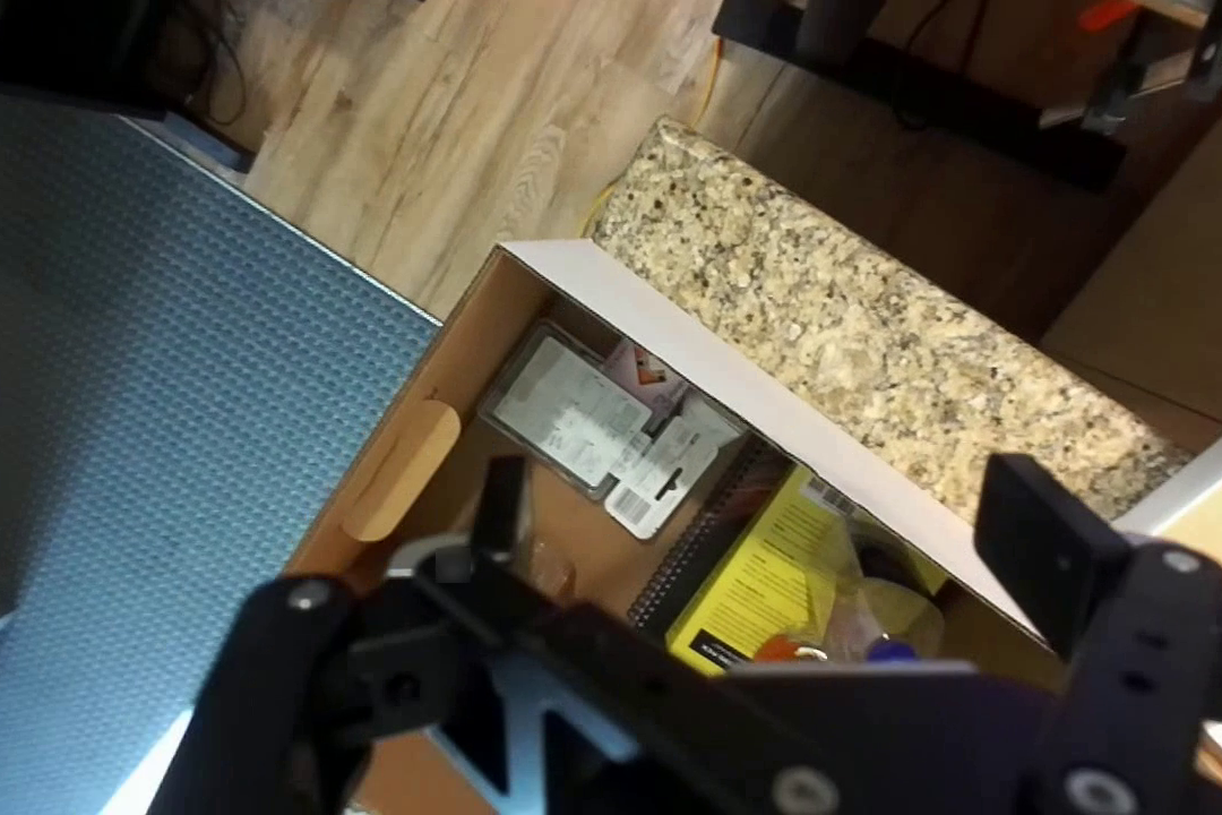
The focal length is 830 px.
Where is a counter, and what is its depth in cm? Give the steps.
Pixel: (874, 329)
Edge pixels: (615, 185), (1121, 514)
Size in pixels = √((1121 − 615)² + (514 − 185)²) = 604 px
Actual size ≈ 46.3 cm
Depth = focal length × actual size / size in pixels = 830 × 46.3 / 604 = 63.6 cm
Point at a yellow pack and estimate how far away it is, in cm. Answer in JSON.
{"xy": [754, 566], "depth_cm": 63.8}
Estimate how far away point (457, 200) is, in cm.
153.9
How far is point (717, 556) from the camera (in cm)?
65.3
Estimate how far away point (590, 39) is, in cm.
143.7
